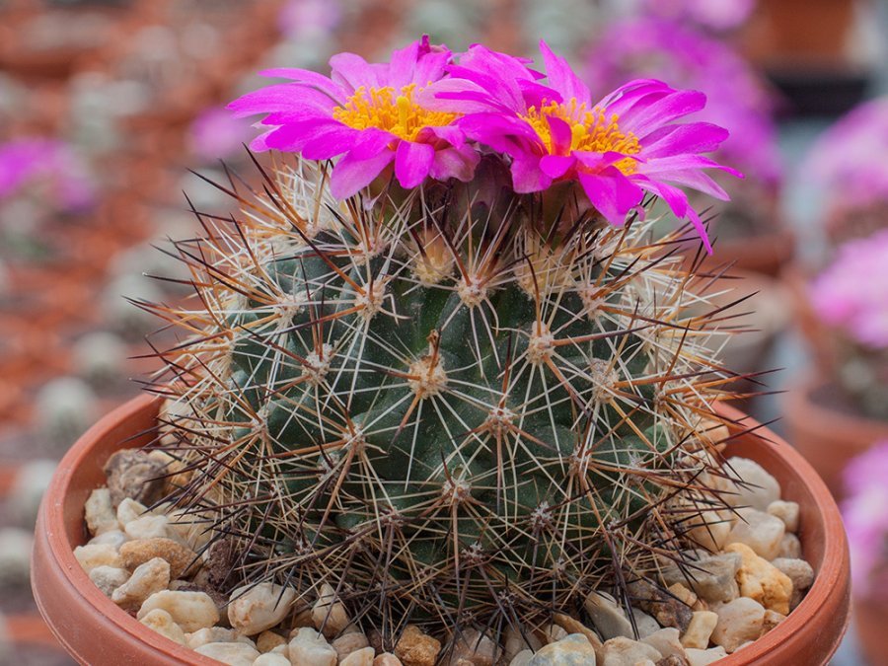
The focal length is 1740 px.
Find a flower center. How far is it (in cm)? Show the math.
Location: (390, 111)
Endpoints: (333, 109), (455, 118)
Size in the image = √((455 - 333)² + (118 - 109)²) = 122 px
True size ≈ 1.7 cm
Depth = focal length · true size / size in the image = 1740 · 1.7 / 122 = 24.2 cm
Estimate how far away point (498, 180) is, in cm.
24.6
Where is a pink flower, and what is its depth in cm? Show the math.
Location: (584, 131)
Endpoints: (430, 87), (735, 173)
Size in the image = √((735 - 430)² + (173 - 87)²) = 317 px
True size ≈ 4.4 cm
Depth = focal length · true size / size in the image = 1740 · 4.4 / 317 = 24.2 cm
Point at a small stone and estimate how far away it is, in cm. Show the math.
Location: (184, 608)
Endpoints: (145, 601), (218, 615)
Size in the image = √((218 - 145)² + (615 - 601)²) = 74 px
True size ≈ 1.1 cm
Depth = focal length · true size / size in the image = 1740 · 1.1 / 74 = 25.9 cm
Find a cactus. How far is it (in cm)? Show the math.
Location: (444, 396)
Endpoints: (160, 352), (712, 435)
Size in the image = √((712 - 160)² + (435 - 352)²) = 558 px
True size ≈ 7.9 cm
Depth = focal length · true size / size in the image = 1740 · 7.9 / 558 = 24.6 cm
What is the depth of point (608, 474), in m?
0.25
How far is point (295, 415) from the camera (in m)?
0.24
